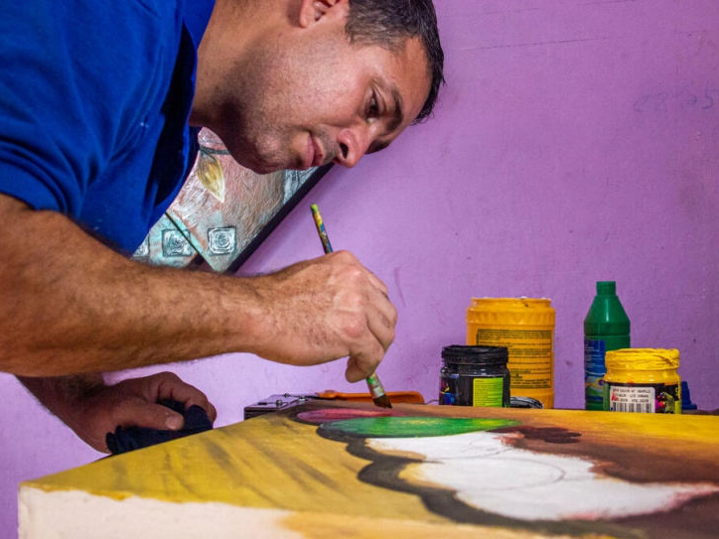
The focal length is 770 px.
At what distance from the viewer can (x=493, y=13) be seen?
1811 millimetres

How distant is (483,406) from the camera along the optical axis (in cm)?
116

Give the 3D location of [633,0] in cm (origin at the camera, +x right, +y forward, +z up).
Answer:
(61, 171, 60)

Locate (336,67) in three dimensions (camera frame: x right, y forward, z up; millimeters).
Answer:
(-36, 1180, 309)

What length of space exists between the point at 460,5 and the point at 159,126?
3.61ft

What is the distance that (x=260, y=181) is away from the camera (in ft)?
6.05

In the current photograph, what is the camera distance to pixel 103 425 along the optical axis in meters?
1.10

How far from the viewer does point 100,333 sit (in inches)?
28.9

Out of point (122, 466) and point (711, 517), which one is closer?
point (711, 517)

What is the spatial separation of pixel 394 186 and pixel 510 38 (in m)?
0.44

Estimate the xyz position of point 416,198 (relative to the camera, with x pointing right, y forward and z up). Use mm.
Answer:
(137, 1844, 171)

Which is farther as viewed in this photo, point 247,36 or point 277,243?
point 277,243

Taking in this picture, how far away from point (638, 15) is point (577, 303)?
0.65m

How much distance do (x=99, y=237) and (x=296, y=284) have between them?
227 millimetres

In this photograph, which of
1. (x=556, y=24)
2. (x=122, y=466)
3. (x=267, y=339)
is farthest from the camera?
(x=556, y=24)

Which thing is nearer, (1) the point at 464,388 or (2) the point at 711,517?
(2) the point at 711,517

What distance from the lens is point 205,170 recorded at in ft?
6.19

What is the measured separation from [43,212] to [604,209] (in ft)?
4.32

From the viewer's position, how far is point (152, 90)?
85 cm

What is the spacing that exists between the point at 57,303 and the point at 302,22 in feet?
2.09

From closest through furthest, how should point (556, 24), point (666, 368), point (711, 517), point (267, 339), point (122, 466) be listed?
1. point (711, 517)
2. point (122, 466)
3. point (267, 339)
4. point (666, 368)
5. point (556, 24)

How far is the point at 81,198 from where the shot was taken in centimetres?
79

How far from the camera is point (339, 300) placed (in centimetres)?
92
